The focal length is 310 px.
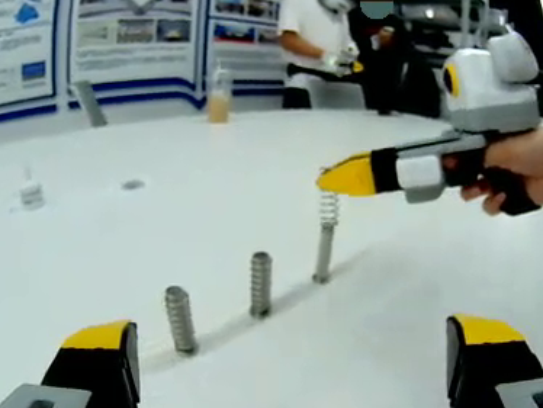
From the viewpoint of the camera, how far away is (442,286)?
26.8 cm

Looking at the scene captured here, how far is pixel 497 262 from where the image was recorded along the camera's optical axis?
298 mm

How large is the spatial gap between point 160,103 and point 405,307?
221.6cm

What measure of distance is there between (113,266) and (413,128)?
1199mm

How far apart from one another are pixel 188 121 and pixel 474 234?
2.989ft

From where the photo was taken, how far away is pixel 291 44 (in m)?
1.400

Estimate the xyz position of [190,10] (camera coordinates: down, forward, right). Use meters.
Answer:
(-1.399, 1.883, -0.613)

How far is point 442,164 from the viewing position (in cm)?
19.1

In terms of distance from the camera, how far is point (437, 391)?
0.530ft

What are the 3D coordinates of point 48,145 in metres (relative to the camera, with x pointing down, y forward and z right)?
(-0.143, 0.669, -0.611)

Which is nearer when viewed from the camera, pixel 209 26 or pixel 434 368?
pixel 434 368

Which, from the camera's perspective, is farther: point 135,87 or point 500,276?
point 135,87

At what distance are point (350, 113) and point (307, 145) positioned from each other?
734 millimetres

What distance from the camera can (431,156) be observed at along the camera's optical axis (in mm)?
183

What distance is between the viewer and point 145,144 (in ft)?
2.321

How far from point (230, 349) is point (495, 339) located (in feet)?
0.580

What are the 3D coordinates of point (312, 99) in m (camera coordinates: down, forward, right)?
(-0.533, 1.501, 0.210)

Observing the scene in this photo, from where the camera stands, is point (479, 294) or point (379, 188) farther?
point (479, 294)

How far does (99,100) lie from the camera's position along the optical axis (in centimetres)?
179.1

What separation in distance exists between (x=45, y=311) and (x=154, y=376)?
0.123 meters

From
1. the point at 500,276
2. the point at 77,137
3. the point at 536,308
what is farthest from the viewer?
the point at 77,137

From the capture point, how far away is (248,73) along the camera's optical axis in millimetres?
2405

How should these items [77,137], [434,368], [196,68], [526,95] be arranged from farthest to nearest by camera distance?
[196,68], [77,137], [434,368], [526,95]
